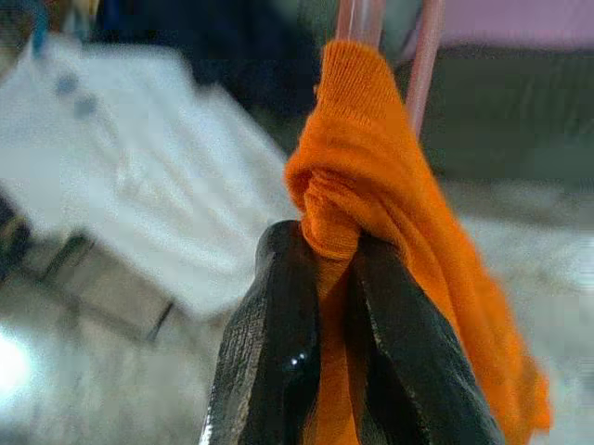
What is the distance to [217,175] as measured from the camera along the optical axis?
2.474 ft

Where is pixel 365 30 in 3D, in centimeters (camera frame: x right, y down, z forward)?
(1.5, -4.4, 8.6)

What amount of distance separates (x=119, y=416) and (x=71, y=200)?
2.293 feet

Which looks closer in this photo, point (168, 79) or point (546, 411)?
point (546, 411)

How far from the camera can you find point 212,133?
28.28 inches

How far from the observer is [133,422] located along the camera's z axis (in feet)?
3.374

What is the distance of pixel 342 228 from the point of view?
0.257 feet

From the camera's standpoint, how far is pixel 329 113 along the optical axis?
7.4 centimetres

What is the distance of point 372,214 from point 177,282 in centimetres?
90.2

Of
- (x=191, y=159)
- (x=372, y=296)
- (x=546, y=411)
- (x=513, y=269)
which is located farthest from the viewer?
(x=513, y=269)

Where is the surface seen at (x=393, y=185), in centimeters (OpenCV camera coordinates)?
(1.9, -0.7, 7.6)

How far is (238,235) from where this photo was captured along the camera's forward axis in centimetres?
83.2

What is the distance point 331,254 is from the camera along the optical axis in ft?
0.260

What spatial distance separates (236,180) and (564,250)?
0.766 metres

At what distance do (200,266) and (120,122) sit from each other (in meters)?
0.372

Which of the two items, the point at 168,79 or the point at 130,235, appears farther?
the point at 130,235

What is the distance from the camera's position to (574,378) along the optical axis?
72.5 cm
